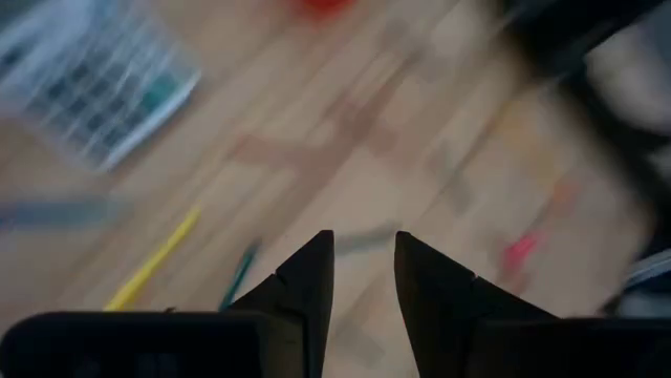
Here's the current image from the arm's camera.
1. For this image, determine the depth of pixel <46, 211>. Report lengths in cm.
Looks like 28 cm.
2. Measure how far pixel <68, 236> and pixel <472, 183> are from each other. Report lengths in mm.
Approximately 430 mm.
